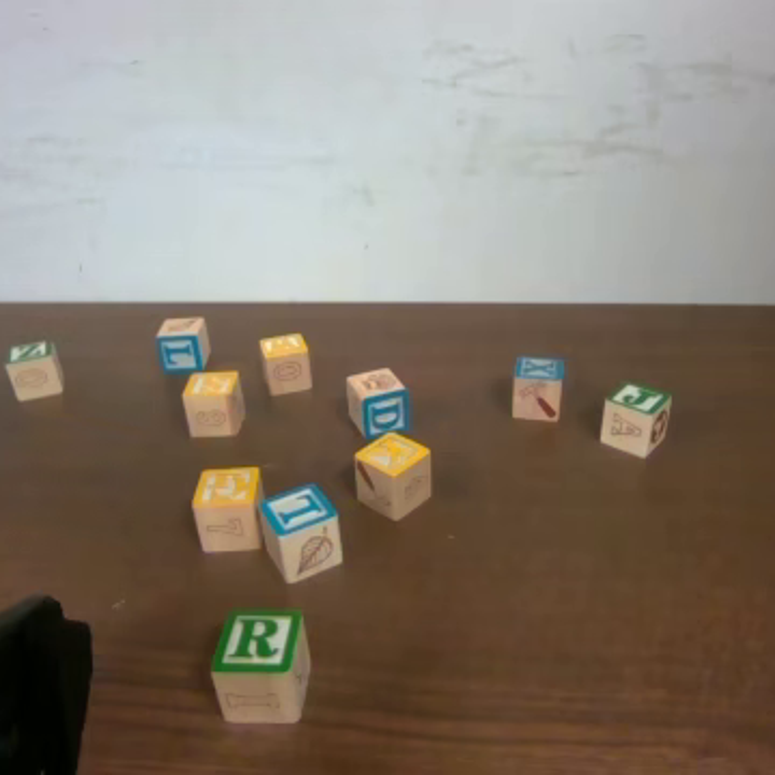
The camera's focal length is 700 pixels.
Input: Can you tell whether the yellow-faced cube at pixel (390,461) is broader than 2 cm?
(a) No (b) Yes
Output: (b)
